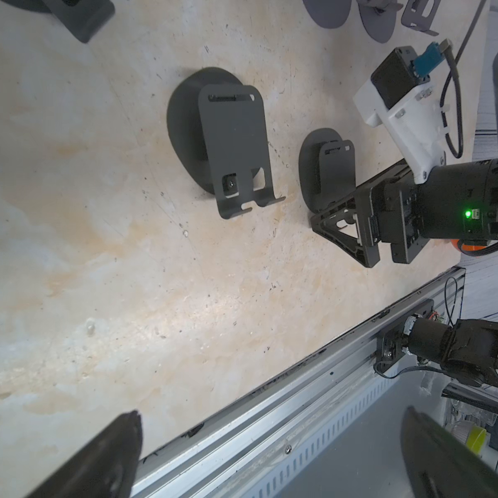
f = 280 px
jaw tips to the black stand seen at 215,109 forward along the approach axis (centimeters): 15
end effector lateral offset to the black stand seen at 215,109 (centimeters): left 3
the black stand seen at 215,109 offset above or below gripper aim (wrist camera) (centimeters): up 9
